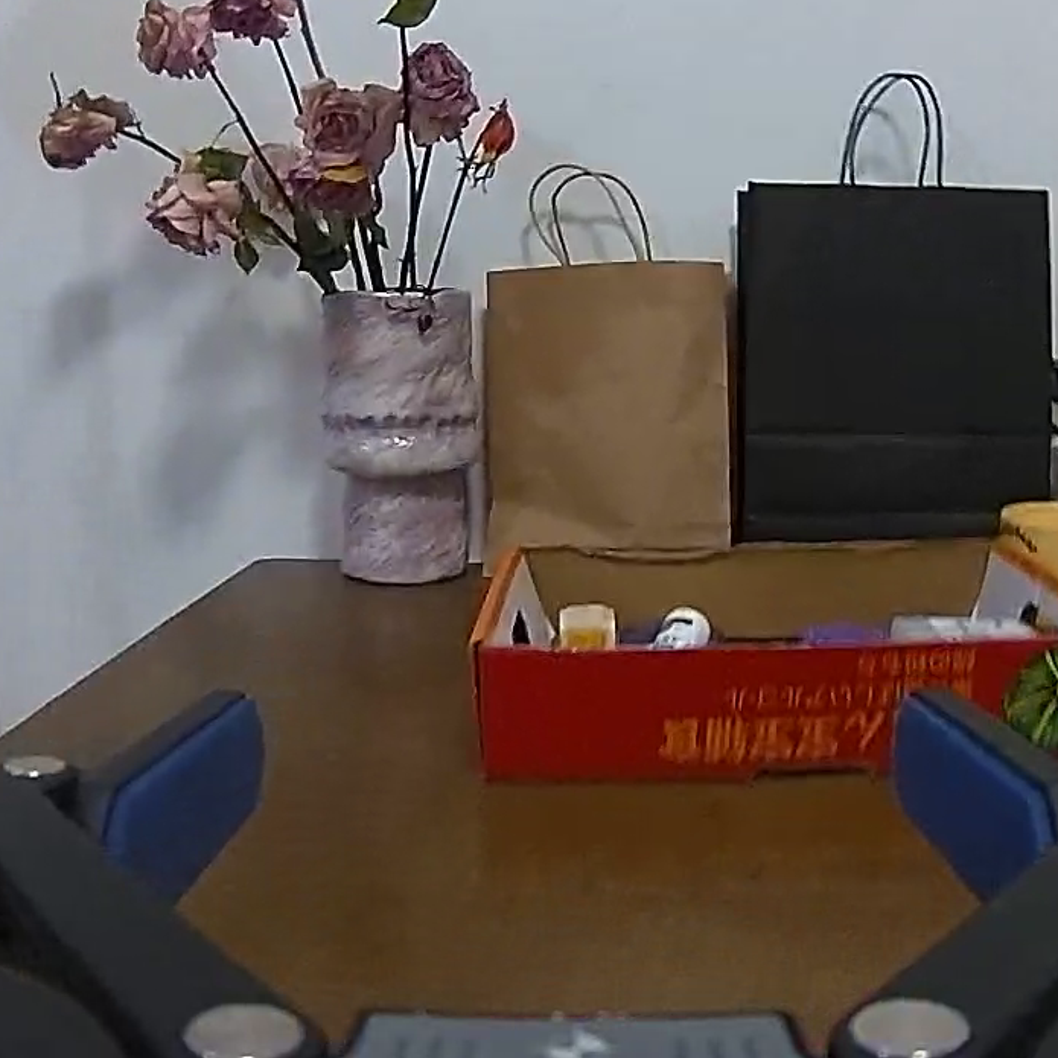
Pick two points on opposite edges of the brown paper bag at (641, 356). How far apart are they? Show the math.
Real size ≈ 20.9 cm
Opposite edges: (485, 359), (727, 355)
Apparent size = sqrt((727 - 485)^2 + (359 - 355)^2) = 242 px
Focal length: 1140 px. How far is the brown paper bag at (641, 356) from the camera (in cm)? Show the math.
Distance from the camera = focal length * real size / apparent size = 1140 * 20.9 / 242 = 98.5 cm
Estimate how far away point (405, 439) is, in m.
0.907
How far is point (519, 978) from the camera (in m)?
0.363
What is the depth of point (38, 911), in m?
0.070
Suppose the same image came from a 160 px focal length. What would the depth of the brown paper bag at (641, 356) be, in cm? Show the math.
Distance from the camera = focal length * real size / apparent size = 160 * 20.9 / 242 = 13.8 cm
